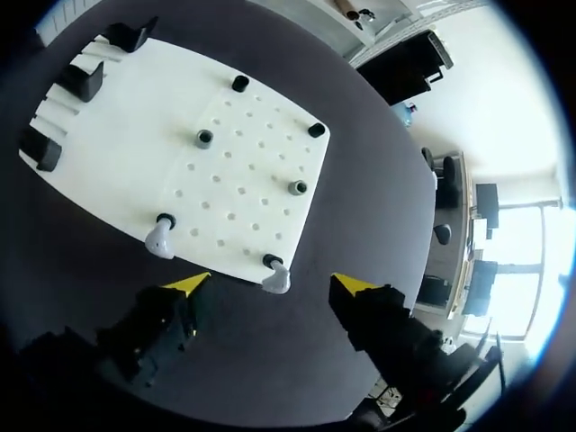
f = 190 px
Taking 5 cm as the threshold, is the earbud at (275, 280) beyond it from the camera? Yep.
For this photo, is the point at (251, 338) or the white pegboard at (135, 99) closer to the camera? white pegboard at (135, 99)
Give me the depth of the point at (302, 337). [centimeters] Just the number. 16
